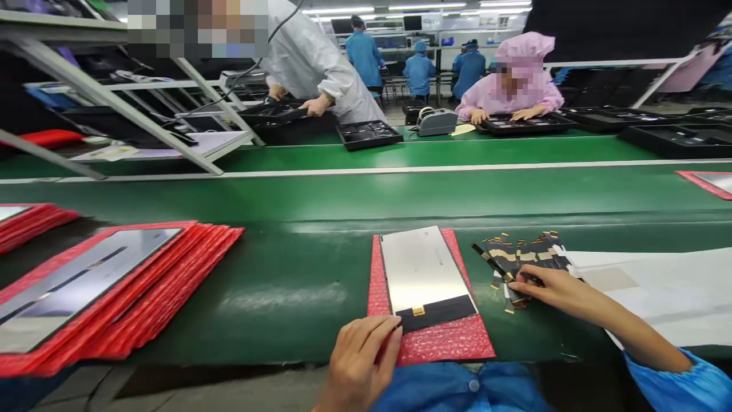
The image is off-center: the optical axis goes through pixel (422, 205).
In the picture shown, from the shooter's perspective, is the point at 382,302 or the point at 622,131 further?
the point at 622,131

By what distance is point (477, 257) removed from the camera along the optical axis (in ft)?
1.267

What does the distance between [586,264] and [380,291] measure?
16.80 inches

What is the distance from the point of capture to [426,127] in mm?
921

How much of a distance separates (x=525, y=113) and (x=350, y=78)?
37.70 inches

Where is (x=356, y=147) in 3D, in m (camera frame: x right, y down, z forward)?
(-0.313, -0.362, 0.847)

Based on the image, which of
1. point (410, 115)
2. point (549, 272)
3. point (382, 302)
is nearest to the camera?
point (549, 272)

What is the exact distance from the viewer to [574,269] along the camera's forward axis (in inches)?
14.35

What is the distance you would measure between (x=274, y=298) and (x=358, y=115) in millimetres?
1292

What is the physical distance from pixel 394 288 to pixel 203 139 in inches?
41.80

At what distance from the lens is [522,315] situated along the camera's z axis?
12.04 inches

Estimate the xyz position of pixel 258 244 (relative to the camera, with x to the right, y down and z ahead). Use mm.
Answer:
(-419, 136, 454)

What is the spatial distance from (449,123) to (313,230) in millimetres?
894

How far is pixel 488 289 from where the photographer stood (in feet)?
1.135

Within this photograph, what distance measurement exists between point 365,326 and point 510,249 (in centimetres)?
33.1

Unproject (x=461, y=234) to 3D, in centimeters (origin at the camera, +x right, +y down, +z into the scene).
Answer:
(9.3, 9.7, 43.3)

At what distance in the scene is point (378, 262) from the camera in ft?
1.243

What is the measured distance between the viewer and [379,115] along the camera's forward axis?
131.1cm

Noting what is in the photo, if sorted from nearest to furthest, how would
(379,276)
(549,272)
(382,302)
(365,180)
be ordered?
(549,272)
(382,302)
(379,276)
(365,180)

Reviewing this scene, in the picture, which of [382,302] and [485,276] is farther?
[485,276]

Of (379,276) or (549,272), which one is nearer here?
(549,272)

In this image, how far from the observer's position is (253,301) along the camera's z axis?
13.66 inches

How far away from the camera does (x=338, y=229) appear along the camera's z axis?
0.467 metres
